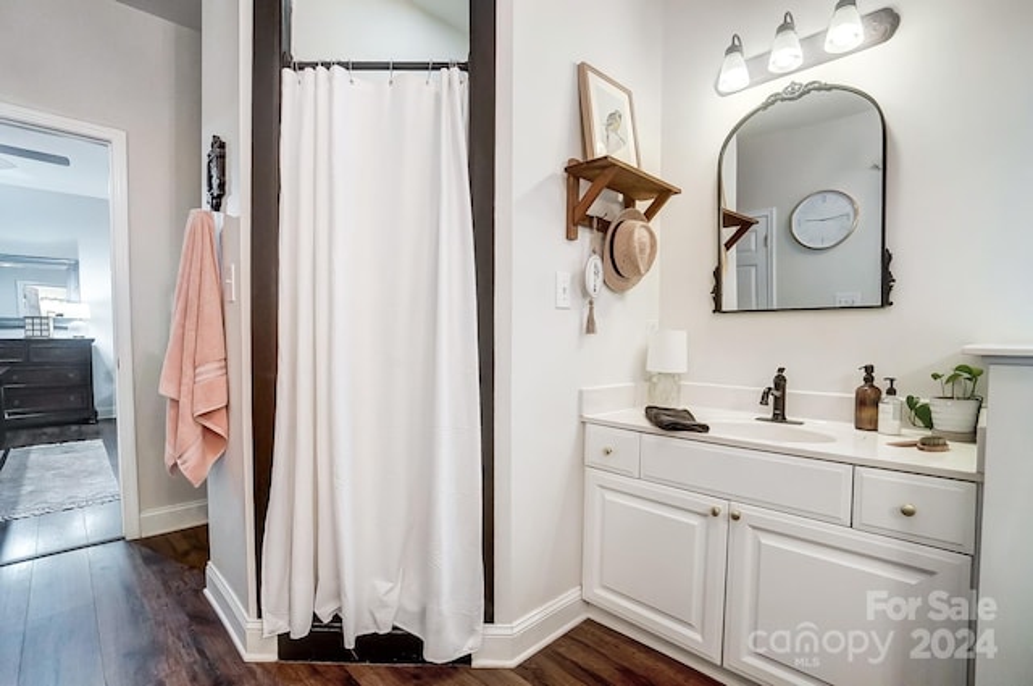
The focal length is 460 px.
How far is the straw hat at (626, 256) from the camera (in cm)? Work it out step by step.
Edges: (628, 208), (628, 291)
True span ~ 33.4 cm
Apparent span = 291 - 208 = 83 px
Distance from the camera = focal length * true span / apparent span = 460 * 33.4 / 83 = 185.1 cm
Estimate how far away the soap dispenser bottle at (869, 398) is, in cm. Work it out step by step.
Edges: (871, 364), (864, 430)
True span ~ 23.3 cm
Apparent span = sqrt((871 - 864)**2 + (430 - 364)**2) = 66 px
Distance from the camera = focal length * true span / apparent span = 460 * 23.3 / 66 = 162.4 cm
